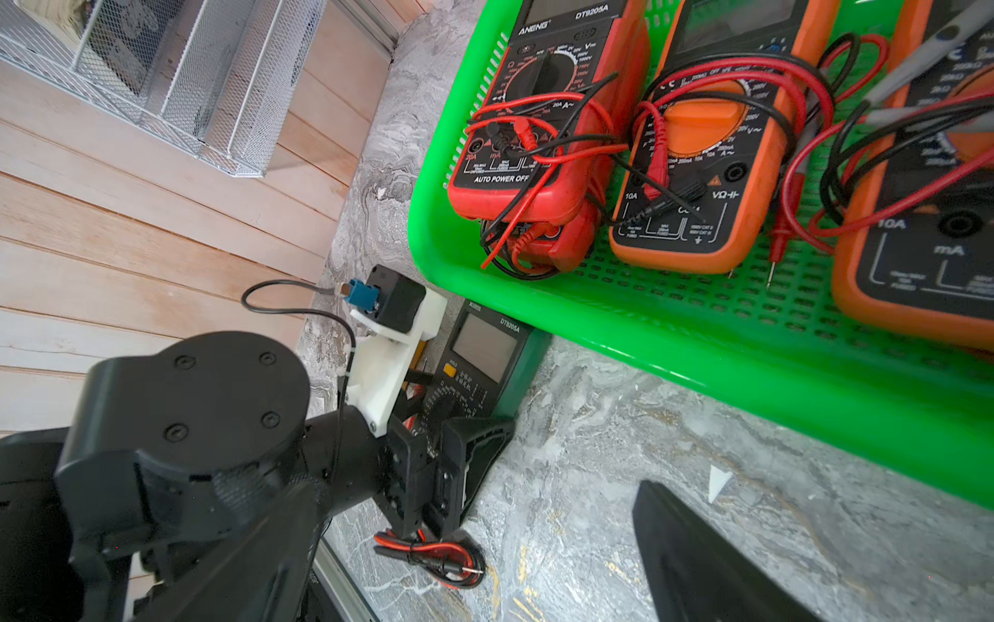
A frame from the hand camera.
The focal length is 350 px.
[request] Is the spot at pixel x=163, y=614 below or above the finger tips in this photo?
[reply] below
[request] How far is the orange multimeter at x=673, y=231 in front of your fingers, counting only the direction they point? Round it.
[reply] 5 inches
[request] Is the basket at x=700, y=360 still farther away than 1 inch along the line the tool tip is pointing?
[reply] yes
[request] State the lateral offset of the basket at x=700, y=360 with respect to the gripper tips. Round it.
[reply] 3 inches to the right
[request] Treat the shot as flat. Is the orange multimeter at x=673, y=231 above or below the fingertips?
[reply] above
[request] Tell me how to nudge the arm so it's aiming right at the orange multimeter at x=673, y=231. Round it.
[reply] 4 inches to the right; 1 inch up
